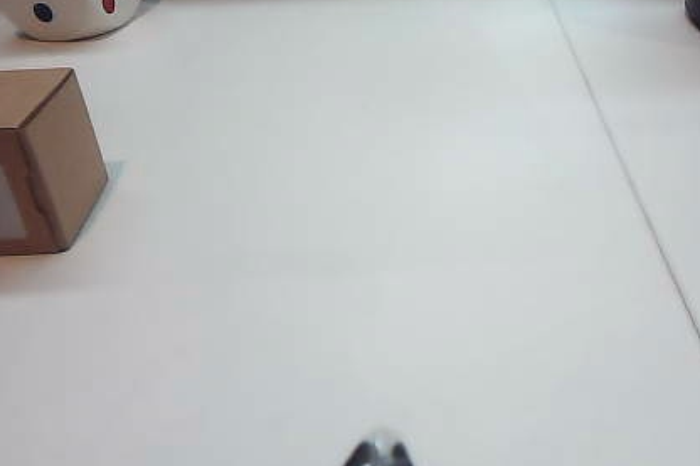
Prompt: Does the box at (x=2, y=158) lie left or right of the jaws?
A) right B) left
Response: B) left

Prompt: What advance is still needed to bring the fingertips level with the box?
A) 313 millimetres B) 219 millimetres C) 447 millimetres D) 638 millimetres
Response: B) 219 millimetres

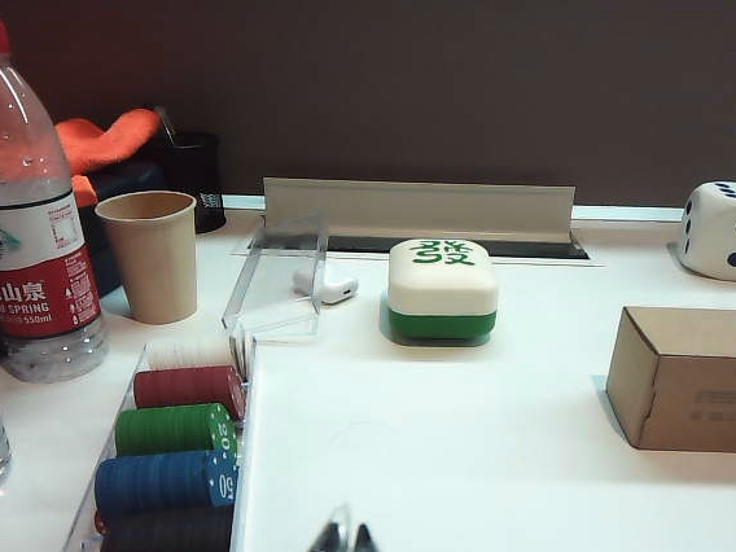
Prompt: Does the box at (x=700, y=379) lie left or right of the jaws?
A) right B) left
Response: A) right

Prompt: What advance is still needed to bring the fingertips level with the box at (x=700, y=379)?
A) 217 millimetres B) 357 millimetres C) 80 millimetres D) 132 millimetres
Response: A) 217 millimetres

